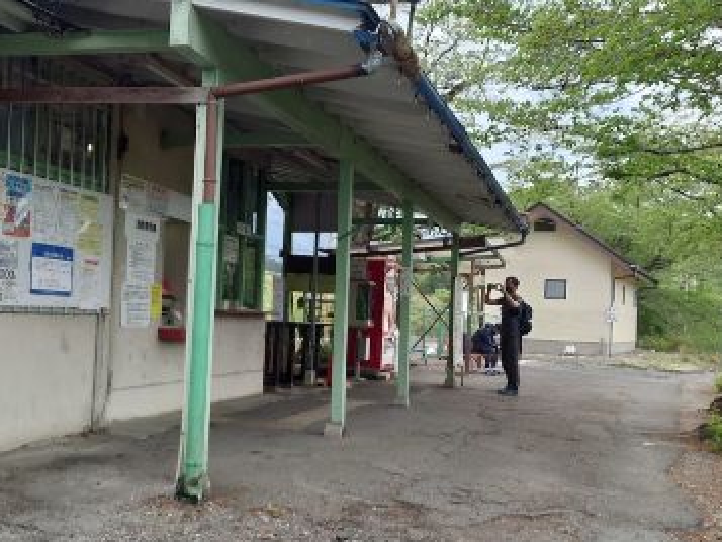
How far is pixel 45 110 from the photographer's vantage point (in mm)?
7202

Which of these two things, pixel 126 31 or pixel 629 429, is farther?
pixel 629 429

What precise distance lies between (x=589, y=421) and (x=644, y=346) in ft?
110

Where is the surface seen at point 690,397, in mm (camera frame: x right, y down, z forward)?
(6489, 2502, 17961)

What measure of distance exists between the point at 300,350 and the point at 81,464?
8.17 meters

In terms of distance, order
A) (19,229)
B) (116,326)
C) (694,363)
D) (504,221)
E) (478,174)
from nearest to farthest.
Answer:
(19,229) → (116,326) → (478,174) → (504,221) → (694,363)

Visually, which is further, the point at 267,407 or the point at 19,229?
the point at 267,407

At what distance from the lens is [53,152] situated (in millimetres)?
7329

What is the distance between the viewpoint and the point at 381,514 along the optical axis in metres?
5.88

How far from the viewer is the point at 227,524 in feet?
17.1

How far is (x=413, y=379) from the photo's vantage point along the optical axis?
17.6 meters

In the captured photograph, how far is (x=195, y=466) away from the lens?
5571 mm

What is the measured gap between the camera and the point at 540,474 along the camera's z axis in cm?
781

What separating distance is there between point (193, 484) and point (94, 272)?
2975 millimetres

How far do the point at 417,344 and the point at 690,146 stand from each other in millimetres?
13925

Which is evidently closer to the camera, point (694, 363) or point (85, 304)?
point (85, 304)

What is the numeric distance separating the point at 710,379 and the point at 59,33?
75.1 ft

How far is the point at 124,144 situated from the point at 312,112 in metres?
1.93

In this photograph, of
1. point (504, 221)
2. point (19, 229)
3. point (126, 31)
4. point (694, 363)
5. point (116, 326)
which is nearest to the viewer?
point (126, 31)

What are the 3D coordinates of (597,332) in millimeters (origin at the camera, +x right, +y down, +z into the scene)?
(9615, 2528, 36963)

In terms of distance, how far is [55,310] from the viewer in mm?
7350

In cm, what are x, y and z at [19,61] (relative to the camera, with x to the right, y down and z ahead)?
(-268, -164, 693)

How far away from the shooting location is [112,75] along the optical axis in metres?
7.76
